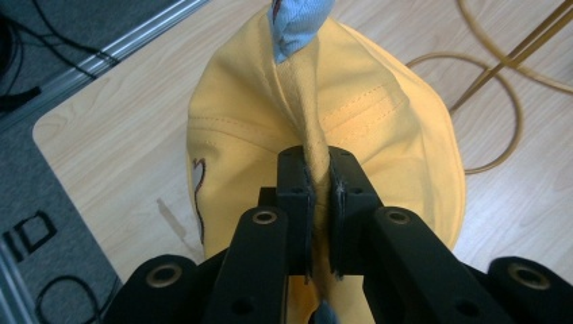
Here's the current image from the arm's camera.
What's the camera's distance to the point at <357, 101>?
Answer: The depth is 0.138 m.
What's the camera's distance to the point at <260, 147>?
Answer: The depth is 0.139 m.
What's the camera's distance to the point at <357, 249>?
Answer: The depth is 0.083 m.
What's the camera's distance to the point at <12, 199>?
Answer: The depth is 1.003 m.
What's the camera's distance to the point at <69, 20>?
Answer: The depth is 1.179 m.
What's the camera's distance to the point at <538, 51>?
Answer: The depth is 0.372 m.
